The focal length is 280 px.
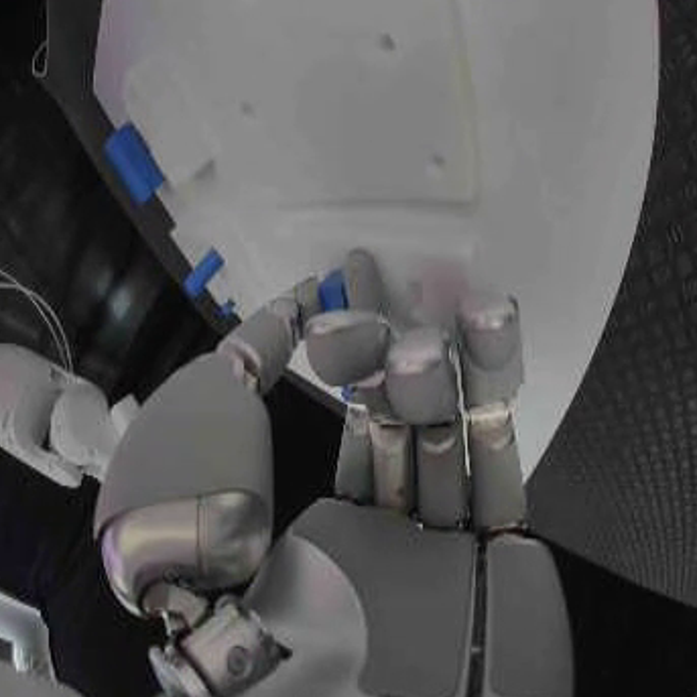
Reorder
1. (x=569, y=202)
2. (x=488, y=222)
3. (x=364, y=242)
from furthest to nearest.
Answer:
(x=364, y=242), (x=488, y=222), (x=569, y=202)

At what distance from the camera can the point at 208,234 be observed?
0.672ft

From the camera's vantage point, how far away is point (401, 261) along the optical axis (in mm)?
110

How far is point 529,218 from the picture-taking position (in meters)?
0.074

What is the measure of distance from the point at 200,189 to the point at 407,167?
17.8 cm

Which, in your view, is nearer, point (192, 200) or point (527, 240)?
point (527, 240)

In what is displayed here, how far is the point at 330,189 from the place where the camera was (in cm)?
10.6

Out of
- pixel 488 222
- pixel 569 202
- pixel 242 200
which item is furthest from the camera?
pixel 242 200

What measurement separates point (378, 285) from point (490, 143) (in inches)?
2.84

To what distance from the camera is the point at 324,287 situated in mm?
129

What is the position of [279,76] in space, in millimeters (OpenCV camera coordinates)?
(-24, -79, 80)

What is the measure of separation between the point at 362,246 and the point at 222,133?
0.094 meters

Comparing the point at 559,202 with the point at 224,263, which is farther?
the point at 224,263

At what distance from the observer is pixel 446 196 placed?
7.9 cm

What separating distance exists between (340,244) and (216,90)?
88 millimetres

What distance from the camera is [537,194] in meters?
0.067

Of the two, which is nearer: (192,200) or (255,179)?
(255,179)

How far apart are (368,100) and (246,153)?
0.080 metres

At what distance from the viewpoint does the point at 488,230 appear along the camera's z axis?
86mm

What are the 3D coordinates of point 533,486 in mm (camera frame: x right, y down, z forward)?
(154, 91, 192)

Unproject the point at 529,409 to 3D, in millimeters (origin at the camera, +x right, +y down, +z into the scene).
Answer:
(99, 27, 133)

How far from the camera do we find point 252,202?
0.504 ft

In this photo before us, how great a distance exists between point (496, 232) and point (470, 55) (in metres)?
0.047
